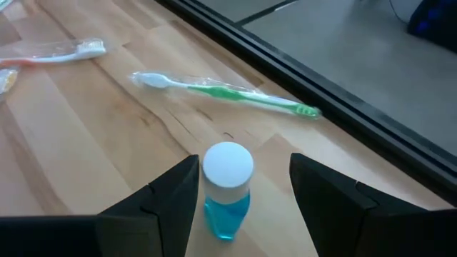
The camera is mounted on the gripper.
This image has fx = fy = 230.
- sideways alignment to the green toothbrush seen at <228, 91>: left by 1 centimeter
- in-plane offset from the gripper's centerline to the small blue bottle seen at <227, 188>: left by 1 centimeter, down by 0 centimeters
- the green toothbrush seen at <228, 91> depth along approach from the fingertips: 14 centimeters
